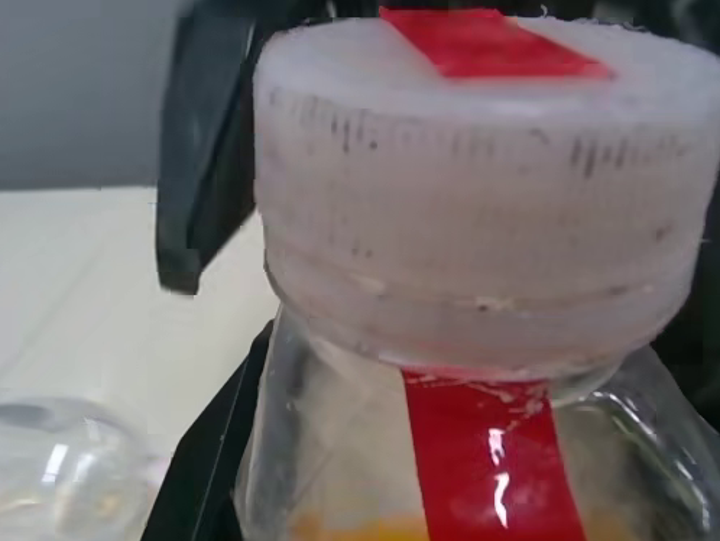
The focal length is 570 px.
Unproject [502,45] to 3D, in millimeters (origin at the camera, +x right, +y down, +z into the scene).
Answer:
(15, -24, 60)

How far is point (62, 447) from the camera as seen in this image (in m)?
0.272

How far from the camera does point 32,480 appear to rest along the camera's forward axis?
0.872ft

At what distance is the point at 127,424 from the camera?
301 millimetres

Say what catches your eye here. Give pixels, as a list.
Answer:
- red label strip (493,496)

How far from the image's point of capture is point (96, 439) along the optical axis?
0.280 metres

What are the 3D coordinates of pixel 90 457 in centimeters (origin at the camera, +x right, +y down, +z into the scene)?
(-12.9, 9.0, 27.4)

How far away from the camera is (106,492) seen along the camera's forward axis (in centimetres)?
26.4

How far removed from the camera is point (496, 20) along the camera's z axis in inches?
2.60

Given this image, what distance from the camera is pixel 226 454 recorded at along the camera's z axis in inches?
2.57

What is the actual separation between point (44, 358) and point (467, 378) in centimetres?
37.6

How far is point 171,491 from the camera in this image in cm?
6.3
